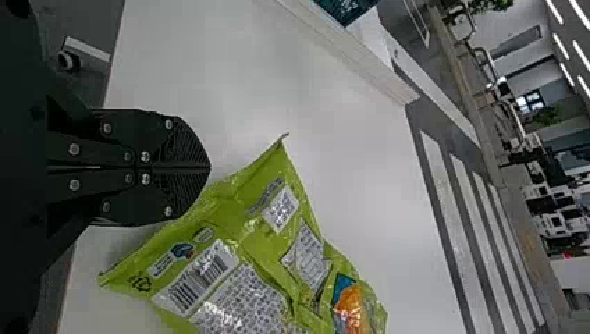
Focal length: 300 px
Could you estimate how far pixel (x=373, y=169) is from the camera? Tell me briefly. Seen from the camera, pixel (x=373, y=169) lies at a depth of 0.49 m.
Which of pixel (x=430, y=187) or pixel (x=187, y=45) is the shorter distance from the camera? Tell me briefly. Between pixel (x=430, y=187) and pixel (x=187, y=45), the one closer to the camera is pixel (x=187, y=45).
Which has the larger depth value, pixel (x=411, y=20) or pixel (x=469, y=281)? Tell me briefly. Of pixel (x=411, y=20) and pixel (x=469, y=281), the more distant from the viewpoint is pixel (x=411, y=20).
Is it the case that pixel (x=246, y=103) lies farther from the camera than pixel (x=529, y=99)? no
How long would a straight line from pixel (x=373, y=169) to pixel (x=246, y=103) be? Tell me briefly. distance from pixel (x=373, y=169) to pixel (x=246, y=103) is roughly 0.25 m
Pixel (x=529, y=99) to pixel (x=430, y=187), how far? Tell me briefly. Pixel (x=529, y=99) and pixel (x=430, y=187) sit about 12.01 m from each other.
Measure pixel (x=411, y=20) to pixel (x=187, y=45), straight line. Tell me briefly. distance from pixel (x=411, y=20) to pixel (x=187, y=45) is roughly 5.99 m
